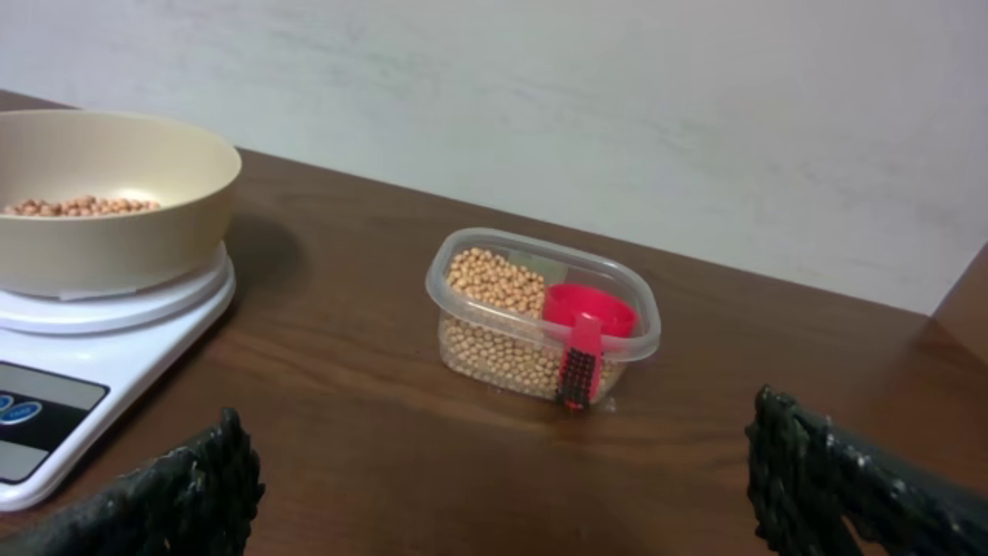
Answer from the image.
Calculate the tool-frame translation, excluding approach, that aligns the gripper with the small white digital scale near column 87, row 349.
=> 8.8 in left, then 3.2 in down
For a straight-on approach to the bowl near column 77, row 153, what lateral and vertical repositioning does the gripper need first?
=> 11.4 in left, then 0.2 in up
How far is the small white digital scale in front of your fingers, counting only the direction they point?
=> 6.3 in
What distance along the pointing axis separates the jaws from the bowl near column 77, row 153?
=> 11.0 in
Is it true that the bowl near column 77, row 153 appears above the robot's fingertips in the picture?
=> yes
